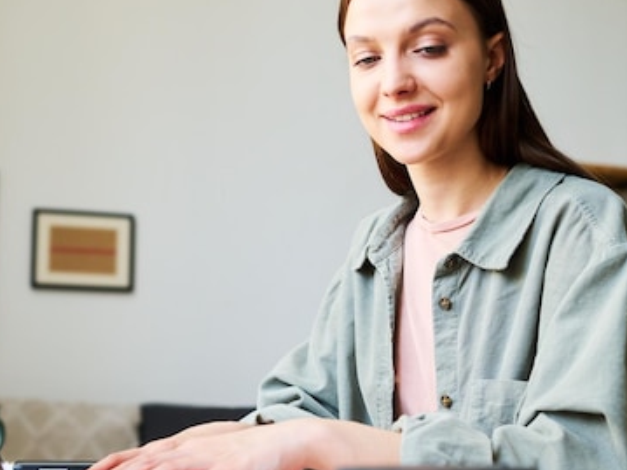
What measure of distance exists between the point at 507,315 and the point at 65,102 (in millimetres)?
3127

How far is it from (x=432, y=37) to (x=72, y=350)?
9.44 feet

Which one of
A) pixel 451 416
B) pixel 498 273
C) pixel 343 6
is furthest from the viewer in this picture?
pixel 343 6

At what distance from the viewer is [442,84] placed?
4.47 feet

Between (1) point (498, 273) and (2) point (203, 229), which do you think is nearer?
(1) point (498, 273)

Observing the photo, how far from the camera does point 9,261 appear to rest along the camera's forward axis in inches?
153

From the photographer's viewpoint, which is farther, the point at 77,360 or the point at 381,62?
the point at 77,360

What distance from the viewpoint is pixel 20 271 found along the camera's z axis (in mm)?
3889

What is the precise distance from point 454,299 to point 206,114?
311 centimetres

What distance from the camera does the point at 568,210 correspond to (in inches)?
48.3

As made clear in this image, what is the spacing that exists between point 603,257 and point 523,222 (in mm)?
172

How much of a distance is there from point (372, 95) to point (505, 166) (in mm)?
220

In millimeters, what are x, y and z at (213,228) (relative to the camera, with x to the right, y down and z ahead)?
(-411, -29, 4239)

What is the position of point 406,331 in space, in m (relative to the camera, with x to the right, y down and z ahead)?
(0.13, 0.13, 1.44)

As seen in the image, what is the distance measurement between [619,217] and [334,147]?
11.1 ft

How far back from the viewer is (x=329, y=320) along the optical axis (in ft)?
5.06

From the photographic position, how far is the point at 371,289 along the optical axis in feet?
4.94

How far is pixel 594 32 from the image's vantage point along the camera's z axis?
5.24m

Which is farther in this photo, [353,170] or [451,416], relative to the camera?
[353,170]

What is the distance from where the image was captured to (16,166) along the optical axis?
3.95 metres

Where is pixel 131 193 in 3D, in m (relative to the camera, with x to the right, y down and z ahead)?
(-0.73, -0.17, 4.13)

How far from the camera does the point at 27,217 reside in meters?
3.94

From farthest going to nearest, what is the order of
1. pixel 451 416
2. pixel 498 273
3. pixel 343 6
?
pixel 343 6 → pixel 498 273 → pixel 451 416
